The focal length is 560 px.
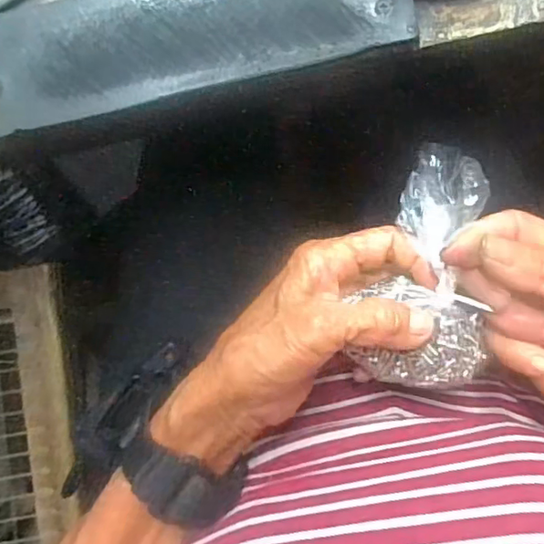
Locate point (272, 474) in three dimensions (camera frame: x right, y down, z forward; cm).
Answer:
(0.1, 9.8, 29.3)

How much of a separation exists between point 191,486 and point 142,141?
1.036ft

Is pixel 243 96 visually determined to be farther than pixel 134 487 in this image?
Yes

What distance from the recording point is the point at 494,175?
0.99 metres

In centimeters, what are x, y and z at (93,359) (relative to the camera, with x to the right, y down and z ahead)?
(-14.4, 6.9, 48.6)

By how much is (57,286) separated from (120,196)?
0.09m

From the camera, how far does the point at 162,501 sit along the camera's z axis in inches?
10.12

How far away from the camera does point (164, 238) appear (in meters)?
0.53

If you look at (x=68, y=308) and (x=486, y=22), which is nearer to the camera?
(x=486, y=22)

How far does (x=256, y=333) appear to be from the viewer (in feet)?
0.82

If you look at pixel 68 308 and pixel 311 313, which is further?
pixel 68 308

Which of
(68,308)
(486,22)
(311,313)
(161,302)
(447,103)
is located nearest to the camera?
(311,313)

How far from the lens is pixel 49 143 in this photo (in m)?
0.43

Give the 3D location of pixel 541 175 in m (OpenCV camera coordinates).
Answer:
(0.481, -0.171, 0.956)

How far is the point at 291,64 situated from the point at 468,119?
78.2 cm

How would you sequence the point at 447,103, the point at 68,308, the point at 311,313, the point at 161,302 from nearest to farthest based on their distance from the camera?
the point at 311,313
the point at 68,308
the point at 161,302
the point at 447,103

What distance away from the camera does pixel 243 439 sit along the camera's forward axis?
27.1 centimetres

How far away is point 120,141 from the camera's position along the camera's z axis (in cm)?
47.4

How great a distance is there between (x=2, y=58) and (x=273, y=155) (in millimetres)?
334

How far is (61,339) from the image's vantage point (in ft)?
1.50

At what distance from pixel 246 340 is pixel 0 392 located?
11.53 inches

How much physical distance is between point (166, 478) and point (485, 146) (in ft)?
2.92

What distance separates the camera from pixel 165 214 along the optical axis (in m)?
0.52
